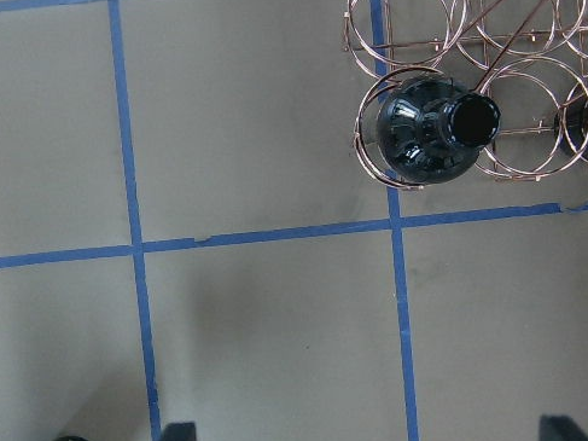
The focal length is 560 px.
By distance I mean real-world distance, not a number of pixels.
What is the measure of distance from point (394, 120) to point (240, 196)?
211mm

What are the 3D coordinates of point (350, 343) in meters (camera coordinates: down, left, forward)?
(0.116, -0.054, 0.527)

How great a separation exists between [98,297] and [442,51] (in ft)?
1.245

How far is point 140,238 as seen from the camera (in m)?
0.538

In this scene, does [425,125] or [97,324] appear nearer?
[425,125]

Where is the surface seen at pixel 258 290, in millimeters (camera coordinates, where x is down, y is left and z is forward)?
(66, 33, 532)

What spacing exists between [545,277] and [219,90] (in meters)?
0.350

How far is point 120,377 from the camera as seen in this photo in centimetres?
54.5

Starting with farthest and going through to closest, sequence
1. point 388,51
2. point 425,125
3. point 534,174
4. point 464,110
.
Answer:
point 388,51, point 534,174, point 425,125, point 464,110

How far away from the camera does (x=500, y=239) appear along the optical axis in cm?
51.4

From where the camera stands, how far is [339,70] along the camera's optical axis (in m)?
0.519

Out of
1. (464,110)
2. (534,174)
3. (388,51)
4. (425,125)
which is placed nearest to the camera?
(464,110)

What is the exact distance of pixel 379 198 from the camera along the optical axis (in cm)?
52.1

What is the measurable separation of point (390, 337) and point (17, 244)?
1.196 feet

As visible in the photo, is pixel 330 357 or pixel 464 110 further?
pixel 330 357

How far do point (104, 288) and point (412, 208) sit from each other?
0.300 meters

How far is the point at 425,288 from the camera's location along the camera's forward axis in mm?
521

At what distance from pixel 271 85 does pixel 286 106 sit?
0.025m

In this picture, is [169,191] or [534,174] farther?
[169,191]

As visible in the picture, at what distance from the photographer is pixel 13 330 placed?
55.0 cm

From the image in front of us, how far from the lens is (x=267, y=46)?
0.523 m

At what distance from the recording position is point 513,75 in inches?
18.85

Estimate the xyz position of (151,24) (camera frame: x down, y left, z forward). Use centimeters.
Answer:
(-18.1, 13.2, 52.9)
